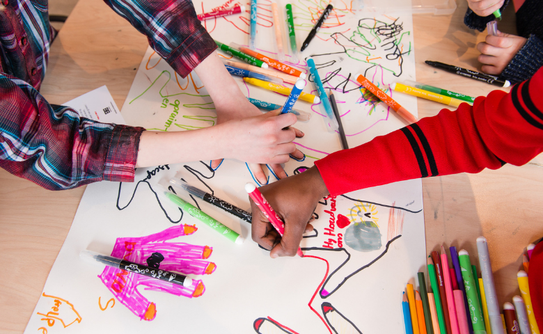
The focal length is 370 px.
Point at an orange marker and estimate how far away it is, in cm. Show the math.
Pixel: (269, 61)
Edge pixels: (230, 43), (305, 77)
Span in pixels = √((305 - 230)² + (77 - 43)²) = 82 px
Actual span ≈ 14.3 cm
Depth = focal length · actual span / span in pixels = 370 · 14.3 / 82 = 64.5 cm
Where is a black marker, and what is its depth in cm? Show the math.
Pixel: (136, 268)
Edge pixels: (79, 253), (191, 282)
Span in pixels = √((191 - 79)² + (282 - 253)²) = 116 px
Actual span ≈ 15.4 cm
Depth = focal length · actual span / span in pixels = 370 · 15.4 / 116 = 49.1 cm
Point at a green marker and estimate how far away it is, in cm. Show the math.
Pixel: (203, 217)
Edge pixels: (159, 190), (242, 242)
Span in pixels = √((242 - 159)² + (242 - 190)²) = 98 px
Actual span ≈ 14.0 cm
Depth = focal length · actual span / span in pixels = 370 · 14.0 / 98 = 52.9 cm
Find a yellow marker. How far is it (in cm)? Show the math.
Pixel: (281, 90)
Edge pixels: (243, 78), (319, 101)
Span in pixels = √((319 - 243)² + (101 - 78)²) = 79 px
Actual span ≈ 13.5 cm
Depth = focal length · actual span / span in pixels = 370 · 13.5 / 79 = 63.2 cm
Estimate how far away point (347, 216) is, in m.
0.536
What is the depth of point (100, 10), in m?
0.726
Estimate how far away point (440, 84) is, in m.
0.639
